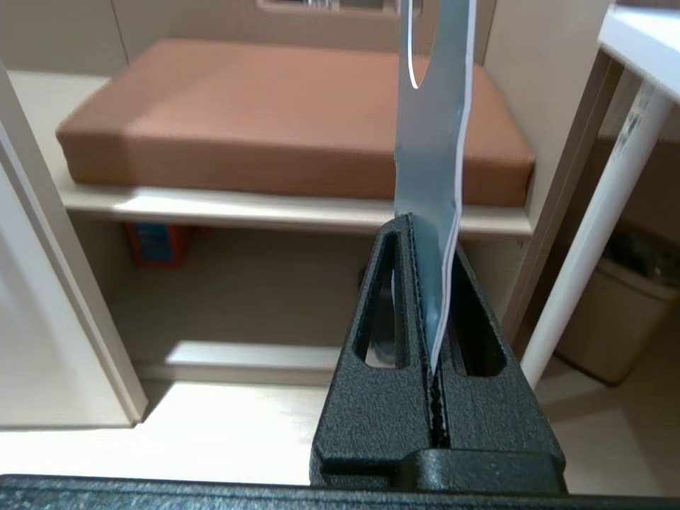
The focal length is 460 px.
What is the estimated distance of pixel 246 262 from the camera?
1.11 metres

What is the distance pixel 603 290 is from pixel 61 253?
90.2cm

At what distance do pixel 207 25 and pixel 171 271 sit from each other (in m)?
0.54

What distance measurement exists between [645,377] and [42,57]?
59.38 inches

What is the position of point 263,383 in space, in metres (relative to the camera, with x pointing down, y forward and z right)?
(0.260, 0.942, -0.155)

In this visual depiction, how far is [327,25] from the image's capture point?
0.96 m

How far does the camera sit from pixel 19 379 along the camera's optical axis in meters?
0.77

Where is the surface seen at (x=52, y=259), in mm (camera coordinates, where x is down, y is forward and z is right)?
(6, 615, -371)

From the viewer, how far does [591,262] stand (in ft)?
1.93

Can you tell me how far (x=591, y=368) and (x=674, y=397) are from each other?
189 mm

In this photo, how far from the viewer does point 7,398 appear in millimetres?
806

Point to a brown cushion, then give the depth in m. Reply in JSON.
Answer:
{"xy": [270, 120], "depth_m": 0.697}

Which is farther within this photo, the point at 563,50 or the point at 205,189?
the point at 205,189

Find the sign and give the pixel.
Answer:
(435, 141)

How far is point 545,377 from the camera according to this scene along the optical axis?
3.152 ft

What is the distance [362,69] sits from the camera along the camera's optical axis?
893mm

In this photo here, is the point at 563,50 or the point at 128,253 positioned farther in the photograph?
the point at 128,253

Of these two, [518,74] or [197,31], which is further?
[197,31]

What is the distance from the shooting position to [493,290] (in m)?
0.82
